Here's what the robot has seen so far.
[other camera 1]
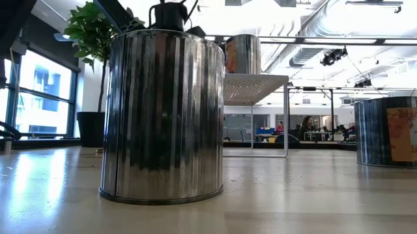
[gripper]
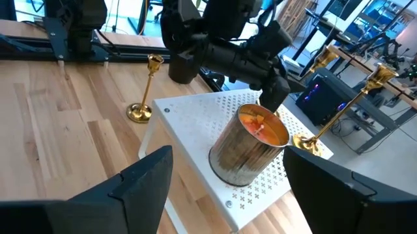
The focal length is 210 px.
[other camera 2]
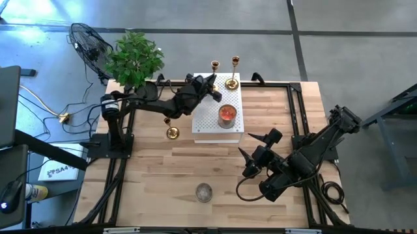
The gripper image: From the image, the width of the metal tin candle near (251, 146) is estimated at 70 mm.
